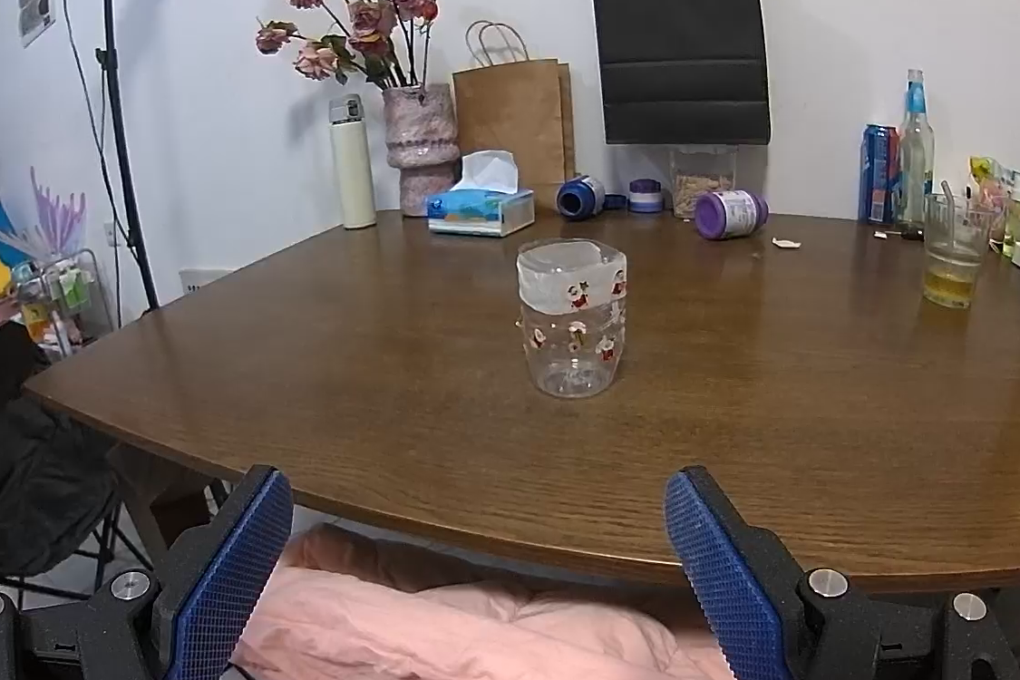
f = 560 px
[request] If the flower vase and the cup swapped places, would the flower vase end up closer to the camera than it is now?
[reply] Yes
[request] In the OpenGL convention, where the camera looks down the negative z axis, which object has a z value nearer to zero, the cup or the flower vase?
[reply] The cup
